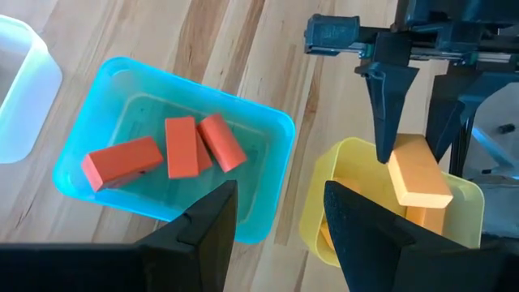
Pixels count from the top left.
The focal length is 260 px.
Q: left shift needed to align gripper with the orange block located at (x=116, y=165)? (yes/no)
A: yes
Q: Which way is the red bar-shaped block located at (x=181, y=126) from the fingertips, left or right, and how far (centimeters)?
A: left 9.4 centimeters
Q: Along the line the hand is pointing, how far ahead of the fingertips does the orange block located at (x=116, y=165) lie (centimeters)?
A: 11.8 centimeters
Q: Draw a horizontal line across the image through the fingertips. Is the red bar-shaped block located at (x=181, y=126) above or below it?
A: above
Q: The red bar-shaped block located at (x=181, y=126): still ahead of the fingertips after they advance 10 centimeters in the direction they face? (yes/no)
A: yes
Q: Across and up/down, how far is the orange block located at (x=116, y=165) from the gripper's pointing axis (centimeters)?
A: left 14.1 centimeters / down 3.9 centimeters
